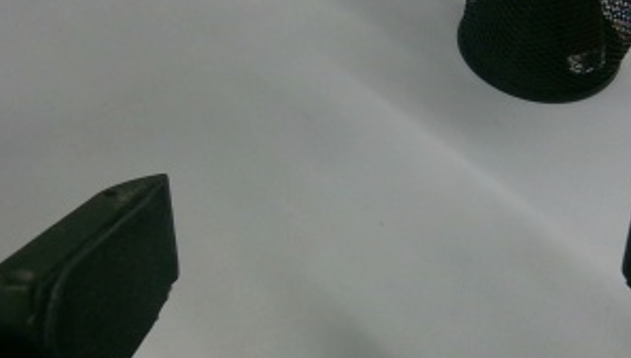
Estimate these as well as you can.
Operator: please estimate depth for the point at (562,240)
Robot: 0.174 m
Operator: quick q: the cup at pixel (577,3) under 0.3 m from the cam? Answer yes or no.
Robot: Yes
Operator: When you look at this photo, can you tell me which of the two, the point at (350,323) or the point at (530,75), is positioned farther away from the camera that took it?
Robot: The point at (530,75)
Operator: distance from camera to the point at (547,187)?
Robot: 0.187 m
Operator: For the log: distance between the point at (96,253) and the cup at pixel (577,3)?
Robot: 0.184 m
